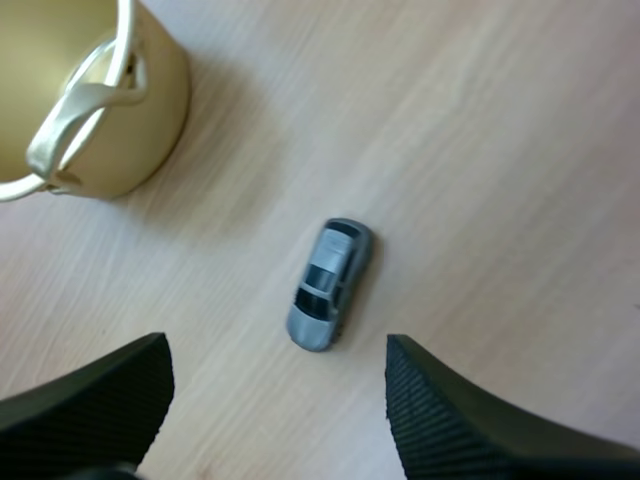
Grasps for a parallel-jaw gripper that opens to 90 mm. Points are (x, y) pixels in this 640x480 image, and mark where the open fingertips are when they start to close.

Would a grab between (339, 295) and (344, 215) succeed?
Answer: No

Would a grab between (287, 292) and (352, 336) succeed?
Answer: Yes

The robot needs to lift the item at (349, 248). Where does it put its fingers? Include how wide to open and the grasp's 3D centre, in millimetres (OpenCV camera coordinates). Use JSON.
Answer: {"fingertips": [[293, 266], [371, 303]], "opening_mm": 46, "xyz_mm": [4, 20, 197]}

